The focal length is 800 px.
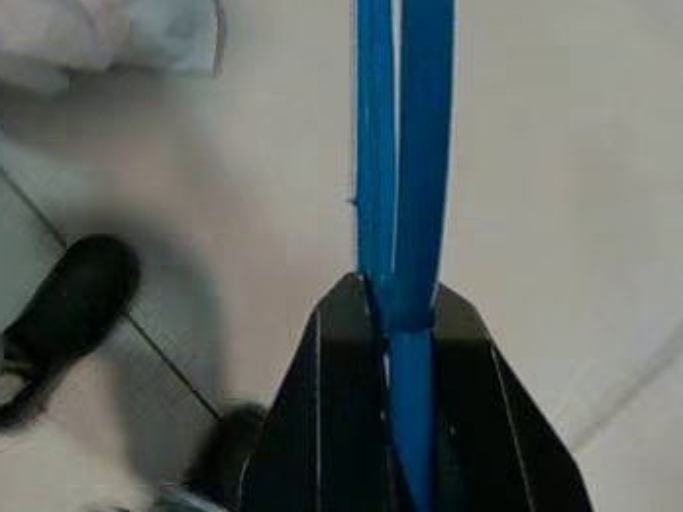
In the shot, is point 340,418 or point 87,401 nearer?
point 340,418

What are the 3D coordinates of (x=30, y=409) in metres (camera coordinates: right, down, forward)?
(-0.244, 0.119, 0.621)

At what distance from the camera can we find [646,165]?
687 mm

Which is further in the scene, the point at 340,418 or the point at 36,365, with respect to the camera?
the point at 36,365

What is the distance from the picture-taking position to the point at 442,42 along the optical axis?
0.222ft

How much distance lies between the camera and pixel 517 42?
0.691 m

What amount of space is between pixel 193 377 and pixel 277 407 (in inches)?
24.27

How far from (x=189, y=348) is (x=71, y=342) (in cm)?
9.6

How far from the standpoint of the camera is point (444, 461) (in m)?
0.075

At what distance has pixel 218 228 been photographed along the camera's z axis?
0.676 metres

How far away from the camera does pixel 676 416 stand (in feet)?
2.225

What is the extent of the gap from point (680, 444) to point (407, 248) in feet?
2.234

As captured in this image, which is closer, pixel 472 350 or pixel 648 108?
pixel 472 350

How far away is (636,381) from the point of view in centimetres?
67.3

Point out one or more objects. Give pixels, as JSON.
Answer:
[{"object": "blue wire hanger", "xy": [397, 28]}]

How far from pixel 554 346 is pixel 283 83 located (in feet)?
1.057

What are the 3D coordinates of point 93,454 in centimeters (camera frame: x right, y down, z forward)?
(-20.8, 16.4, 66.7)

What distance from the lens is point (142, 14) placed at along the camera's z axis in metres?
0.678
